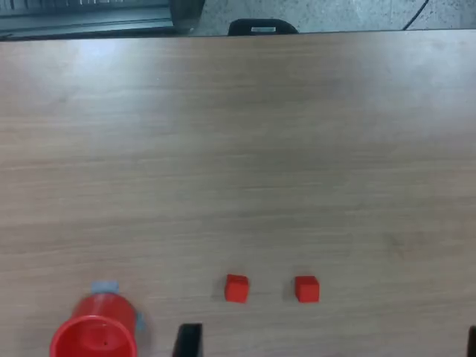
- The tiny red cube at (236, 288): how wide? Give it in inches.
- Approximately 1.2 in.
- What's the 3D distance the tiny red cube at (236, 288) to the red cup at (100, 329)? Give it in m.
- Approximately 0.180 m.
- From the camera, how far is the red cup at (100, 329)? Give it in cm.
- Approximately 57.8 cm.
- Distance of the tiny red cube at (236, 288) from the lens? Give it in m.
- Approximately 0.569 m.
